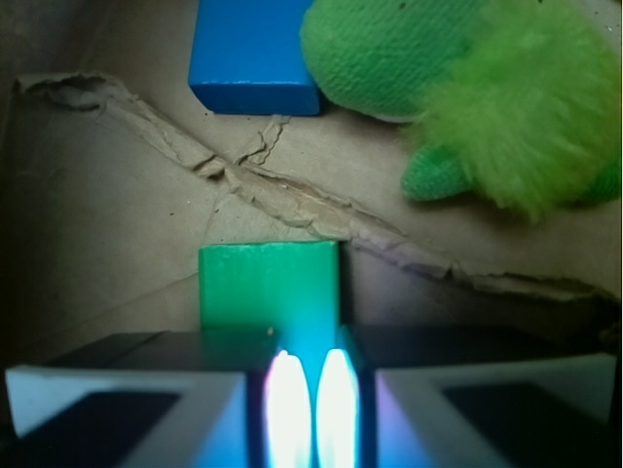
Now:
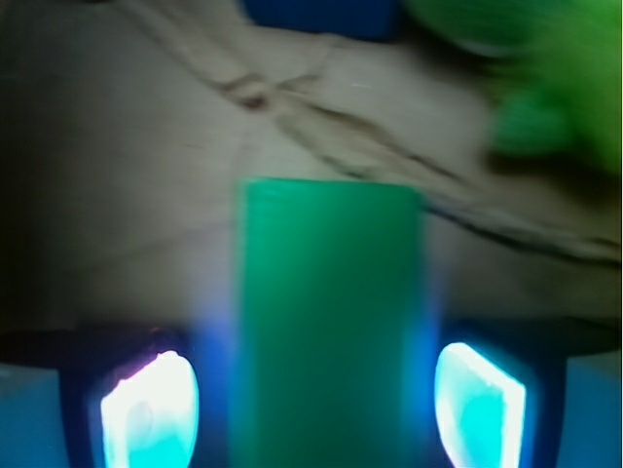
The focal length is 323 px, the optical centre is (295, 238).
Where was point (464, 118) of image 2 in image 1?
[386, 171]
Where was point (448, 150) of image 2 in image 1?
[375, 199]
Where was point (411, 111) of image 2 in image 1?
[343, 170]
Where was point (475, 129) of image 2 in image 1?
[395, 179]
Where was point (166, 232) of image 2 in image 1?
[158, 285]
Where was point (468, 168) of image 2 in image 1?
[393, 211]
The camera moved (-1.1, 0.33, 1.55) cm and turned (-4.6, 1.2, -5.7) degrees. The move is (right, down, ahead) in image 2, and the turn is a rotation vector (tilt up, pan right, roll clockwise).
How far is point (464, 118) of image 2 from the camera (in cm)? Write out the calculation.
In image 1: (386, 171)
Lens distortion: small
With the camera's turn undone = (386, 171) rotated by (4.6, -1.2, 5.7) degrees = (388, 153)
Disparity in x = 388 - 464 = -76 px
Pixels from centre = 388 - 295 = 93 px
Depth = (focal length * move right - pixels from centre * move ahead) / disparity = (323 * (-1.1) - 93 * 1.55) / (-76) = (-355.3 - 144.15) / (-76) = -499.45 / (-76) = 6.6 cm
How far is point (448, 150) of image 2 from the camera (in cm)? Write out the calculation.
In image 1: (375, 199)
Lens distortion: small
With the camera's turn undone = (375, 199) rotated by (4.6, -1.2, 5.7) degrees = (374, 181)
Disparity in x = 374 - 448 = -74 px
Pixels from centre = 374 - 295 = 79 px
Depth = (focal length * move right - pixels from centre * move ahead) / disparity = (323 * (-1.1) - 79 * 1.55) / (-74) = (-355.3 - 122.45) / (-74) = -477.75 / (-74) = 6.5 cm
